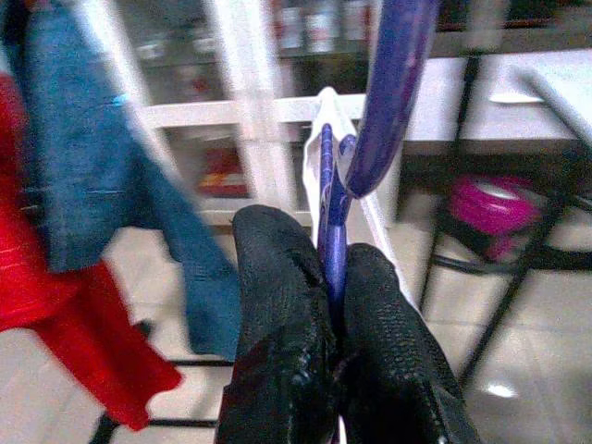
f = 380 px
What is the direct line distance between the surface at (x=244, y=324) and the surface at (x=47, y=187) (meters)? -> 0.318 meters.
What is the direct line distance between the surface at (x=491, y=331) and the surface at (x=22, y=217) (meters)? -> 0.677 meters.
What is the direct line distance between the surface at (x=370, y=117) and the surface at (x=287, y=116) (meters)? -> 0.962 meters.
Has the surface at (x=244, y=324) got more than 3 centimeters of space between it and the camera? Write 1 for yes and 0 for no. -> 1
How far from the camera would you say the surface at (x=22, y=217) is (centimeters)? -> 38.0 centimeters.
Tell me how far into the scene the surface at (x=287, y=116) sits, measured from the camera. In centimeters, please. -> 98.1 centimeters.
